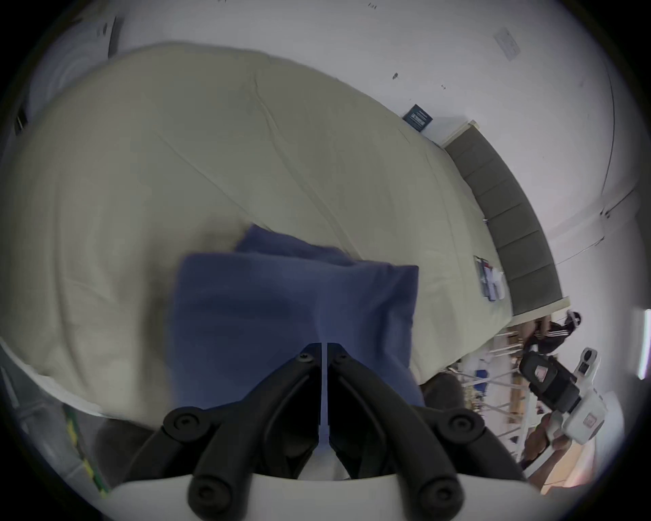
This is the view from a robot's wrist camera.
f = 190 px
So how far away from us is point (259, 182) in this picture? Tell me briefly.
That's 19.4 cm.
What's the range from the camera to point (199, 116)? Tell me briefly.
17.5 cm.
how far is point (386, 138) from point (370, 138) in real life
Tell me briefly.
Looks like 11.2 cm.
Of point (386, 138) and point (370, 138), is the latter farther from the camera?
no
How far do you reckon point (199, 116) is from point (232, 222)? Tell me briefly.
It comes to 18.3 cm.
